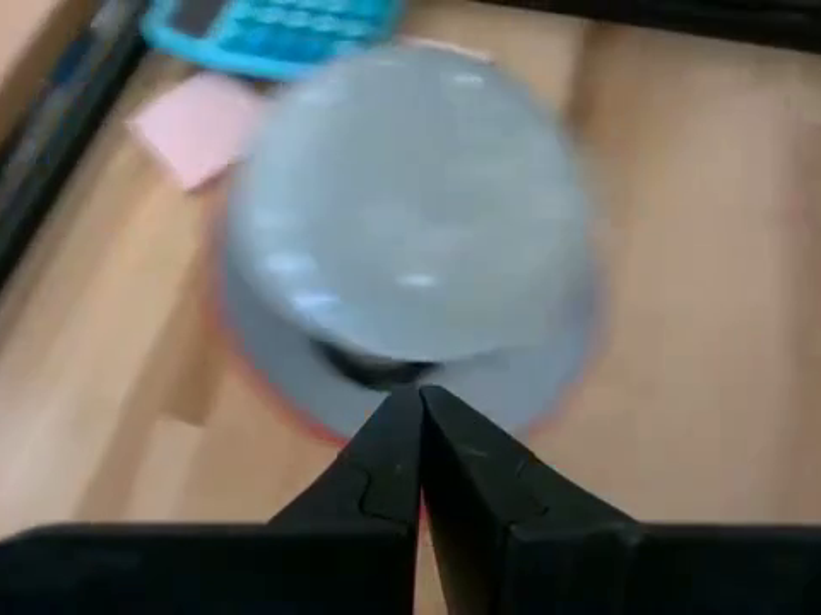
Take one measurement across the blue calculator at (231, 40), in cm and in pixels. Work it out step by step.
Real span ≈ 15.3 cm
Opposite edges: (147, 40), (377, 40)
Apparent span = 377 - 147 = 230 px
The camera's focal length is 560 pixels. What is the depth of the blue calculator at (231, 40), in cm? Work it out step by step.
Distance from the camera = focal length × real span / apparent span = 560 × 15.3 / 230 = 37.3 cm
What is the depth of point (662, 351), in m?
0.284
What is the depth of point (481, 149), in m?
0.132
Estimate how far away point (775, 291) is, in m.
0.292
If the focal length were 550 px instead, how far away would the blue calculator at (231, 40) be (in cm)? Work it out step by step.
Distance from the camera = focal length × real span / apparent span = 550 × 15.3 / 230 = 36.6 cm
